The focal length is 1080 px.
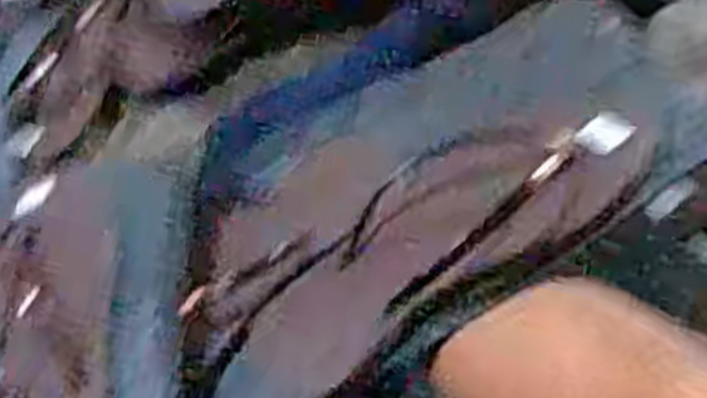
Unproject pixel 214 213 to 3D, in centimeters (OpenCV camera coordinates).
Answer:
(-8.4, 0.9, 65.0)

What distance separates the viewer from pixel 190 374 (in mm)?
603

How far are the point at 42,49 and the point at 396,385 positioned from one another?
38.5 centimetres

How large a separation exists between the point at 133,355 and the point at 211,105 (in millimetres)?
241

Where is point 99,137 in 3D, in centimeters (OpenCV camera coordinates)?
(-18.7, -4.5, 78.1)

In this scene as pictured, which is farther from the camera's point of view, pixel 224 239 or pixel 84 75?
pixel 84 75

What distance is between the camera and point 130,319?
0.621 m

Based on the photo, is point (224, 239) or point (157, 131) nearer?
point (224, 239)

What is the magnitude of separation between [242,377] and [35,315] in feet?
0.435

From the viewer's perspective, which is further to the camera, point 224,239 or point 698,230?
point 698,230

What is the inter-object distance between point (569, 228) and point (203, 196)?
0.709 feet

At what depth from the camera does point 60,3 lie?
31.60 inches

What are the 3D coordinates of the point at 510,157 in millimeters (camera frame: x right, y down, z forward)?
(88, -24, 629)

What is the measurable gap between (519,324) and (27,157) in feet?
1.228

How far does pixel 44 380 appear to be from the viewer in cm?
60.9

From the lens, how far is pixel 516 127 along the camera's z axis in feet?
2.081

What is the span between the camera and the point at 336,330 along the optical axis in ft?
1.957

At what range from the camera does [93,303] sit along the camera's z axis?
63.0 cm

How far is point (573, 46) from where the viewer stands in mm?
710

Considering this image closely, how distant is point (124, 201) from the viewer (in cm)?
66.0

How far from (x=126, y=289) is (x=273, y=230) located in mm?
94
